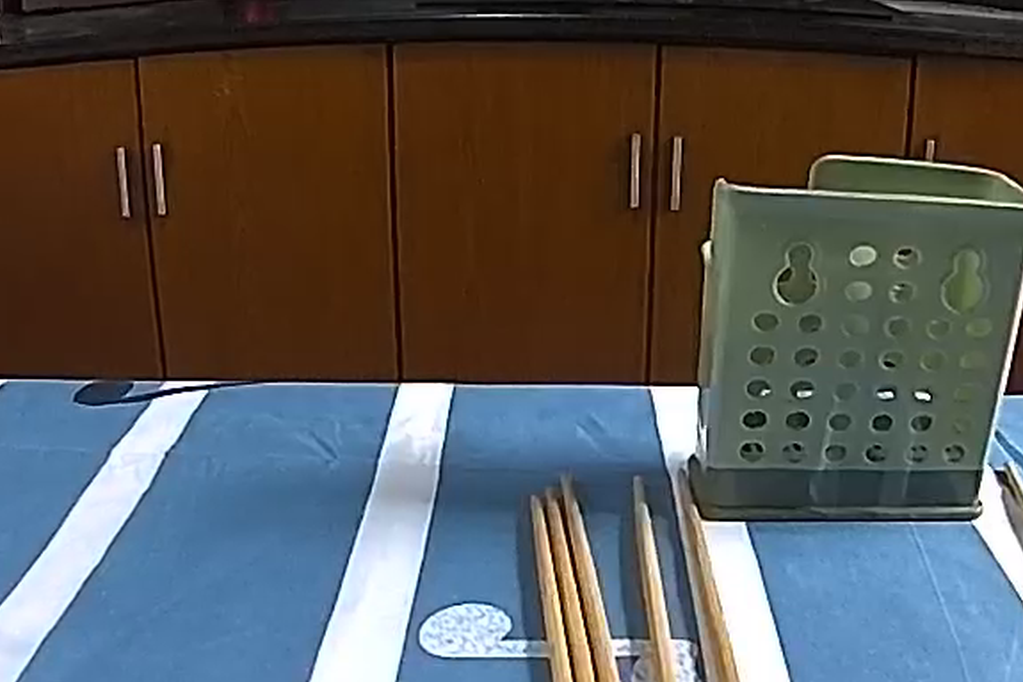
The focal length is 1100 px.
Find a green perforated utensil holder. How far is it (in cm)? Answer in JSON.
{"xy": [858, 298], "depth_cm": 42.4}
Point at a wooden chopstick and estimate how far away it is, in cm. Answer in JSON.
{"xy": [650, 563], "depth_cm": 42.2}
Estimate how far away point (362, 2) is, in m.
1.639
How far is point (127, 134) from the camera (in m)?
1.517
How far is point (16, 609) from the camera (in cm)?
37.9
